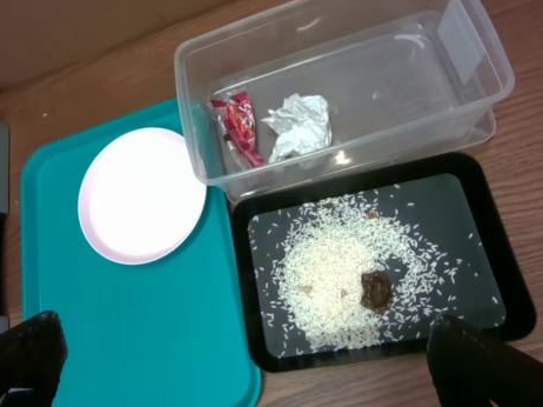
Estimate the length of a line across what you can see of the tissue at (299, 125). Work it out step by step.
Actual size ~ 6.9 cm
Edges: (273, 130), (328, 120)
Size in the image = sqrt((328 - 273)**2 + (130 - 120)**2) = 56 px
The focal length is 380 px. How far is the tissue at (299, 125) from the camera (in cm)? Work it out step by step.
Distance = focal length * actual size / size in the image = 380 * 6.9 / 56 = 46.8 cm
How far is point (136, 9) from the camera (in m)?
0.563
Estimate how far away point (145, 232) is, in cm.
50.0
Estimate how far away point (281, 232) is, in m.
0.457
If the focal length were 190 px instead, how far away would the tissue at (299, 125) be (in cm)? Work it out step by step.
Distance = focal length * actual size / size in the image = 190 * 6.9 / 56 = 23.4 cm
